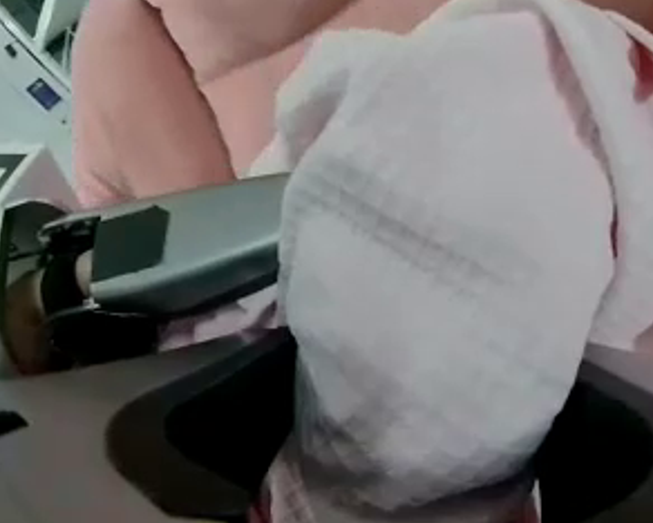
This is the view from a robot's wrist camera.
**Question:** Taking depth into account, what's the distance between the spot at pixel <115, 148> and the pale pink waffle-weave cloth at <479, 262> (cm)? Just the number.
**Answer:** 38.5

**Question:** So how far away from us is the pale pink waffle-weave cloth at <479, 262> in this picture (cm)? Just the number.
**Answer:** 5.5

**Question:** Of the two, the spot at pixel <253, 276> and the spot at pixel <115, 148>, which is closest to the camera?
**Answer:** spot at pixel <253, 276>

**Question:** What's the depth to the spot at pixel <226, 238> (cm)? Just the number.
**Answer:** 8.9

